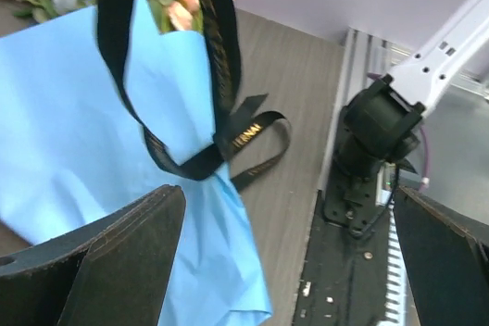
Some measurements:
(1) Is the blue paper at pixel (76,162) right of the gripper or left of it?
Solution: I'd say left.
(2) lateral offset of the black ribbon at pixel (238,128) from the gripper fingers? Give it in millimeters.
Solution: It comes to 71 millimeters left.
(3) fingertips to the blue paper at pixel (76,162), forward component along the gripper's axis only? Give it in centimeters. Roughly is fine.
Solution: Estimated 13 centimeters.
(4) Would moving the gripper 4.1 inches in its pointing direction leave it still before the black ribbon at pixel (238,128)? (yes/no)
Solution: Yes.
